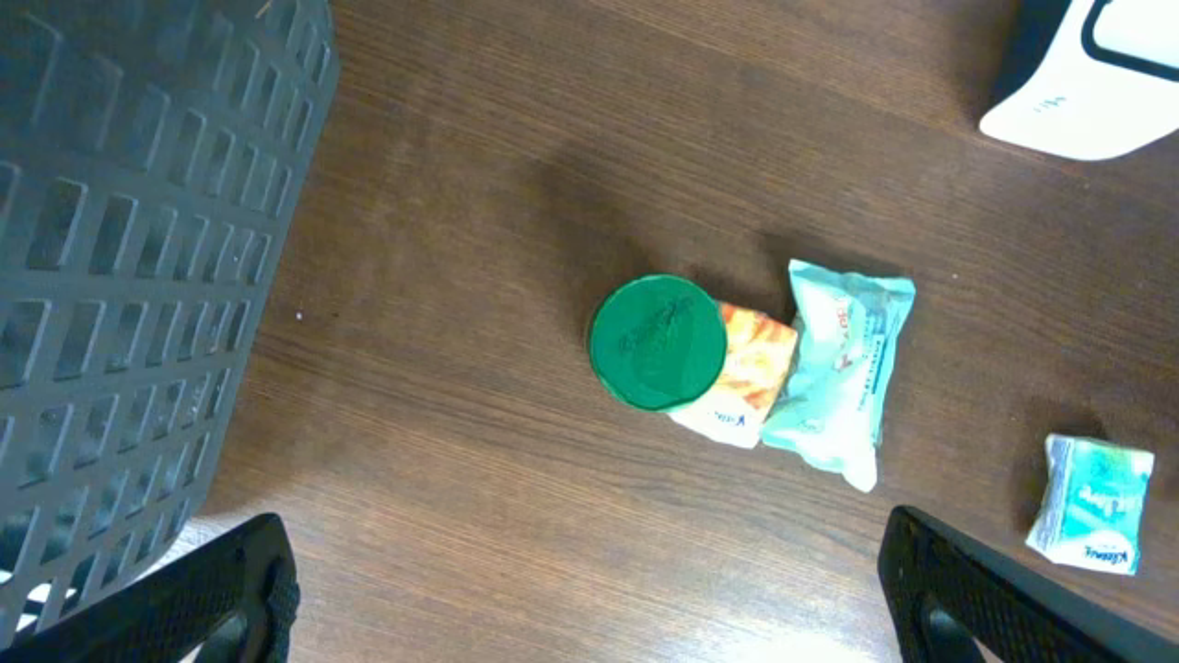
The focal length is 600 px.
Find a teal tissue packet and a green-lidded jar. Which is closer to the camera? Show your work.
Teal tissue packet: pixel (853, 304), depth ≈ 34.0 cm
Green-lidded jar: pixel (656, 330), depth ≈ 28.5 cm
Depths: 28.5 < 34.0
Answer: green-lidded jar
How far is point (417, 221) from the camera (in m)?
0.361
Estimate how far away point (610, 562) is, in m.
0.368
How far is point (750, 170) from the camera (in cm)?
36.9
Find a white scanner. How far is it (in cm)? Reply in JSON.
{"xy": [1087, 89], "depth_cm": 31.6}
